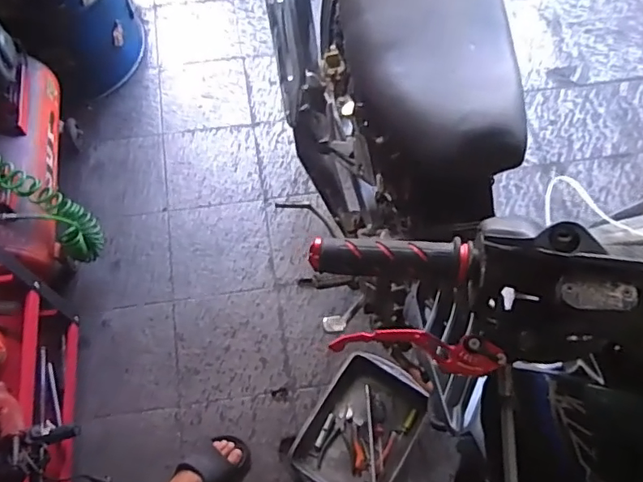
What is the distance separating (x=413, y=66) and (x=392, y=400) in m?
0.829

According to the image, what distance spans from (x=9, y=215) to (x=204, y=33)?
3.426 ft

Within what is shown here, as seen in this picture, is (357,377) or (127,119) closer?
(357,377)

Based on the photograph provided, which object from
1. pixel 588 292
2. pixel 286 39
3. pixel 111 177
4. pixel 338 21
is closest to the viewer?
pixel 588 292

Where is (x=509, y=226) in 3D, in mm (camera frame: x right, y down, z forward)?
(150, -10, 440)

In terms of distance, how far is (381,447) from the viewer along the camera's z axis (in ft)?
4.178

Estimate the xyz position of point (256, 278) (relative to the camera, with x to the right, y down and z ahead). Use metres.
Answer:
(-0.188, 0.111, 1.485)

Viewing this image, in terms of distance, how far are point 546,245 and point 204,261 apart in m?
1.192

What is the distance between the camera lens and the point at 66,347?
4.182ft

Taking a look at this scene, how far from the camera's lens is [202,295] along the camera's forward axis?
1.455 m

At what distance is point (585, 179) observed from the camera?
1711 mm

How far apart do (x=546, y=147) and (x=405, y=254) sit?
1465 millimetres

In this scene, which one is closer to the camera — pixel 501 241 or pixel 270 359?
pixel 501 241

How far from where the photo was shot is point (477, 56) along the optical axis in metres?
0.897

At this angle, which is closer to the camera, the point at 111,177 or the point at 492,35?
the point at 492,35

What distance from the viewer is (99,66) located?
163.0cm

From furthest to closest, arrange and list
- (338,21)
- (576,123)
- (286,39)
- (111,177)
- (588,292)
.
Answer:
(576,123)
(111,177)
(286,39)
(338,21)
(588,292)

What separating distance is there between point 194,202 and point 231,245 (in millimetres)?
187

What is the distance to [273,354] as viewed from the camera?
4.579ft

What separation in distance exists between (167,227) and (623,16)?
177.0 centimetres

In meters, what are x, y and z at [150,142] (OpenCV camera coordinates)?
(-0.548, -0.306, 1.672)

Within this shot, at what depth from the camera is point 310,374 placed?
1.367 m

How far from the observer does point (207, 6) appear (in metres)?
1.964
